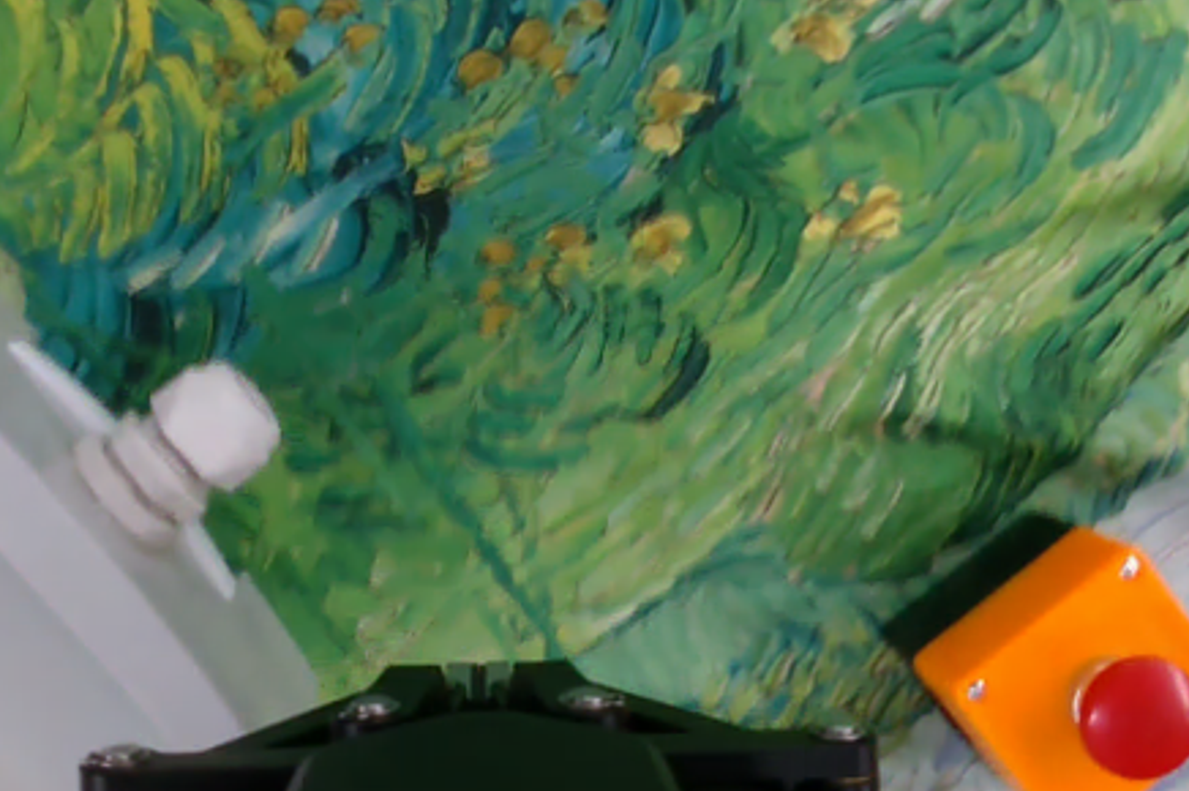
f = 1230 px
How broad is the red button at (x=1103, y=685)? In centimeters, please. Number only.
3.8
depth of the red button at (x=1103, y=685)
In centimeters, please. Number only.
38.3
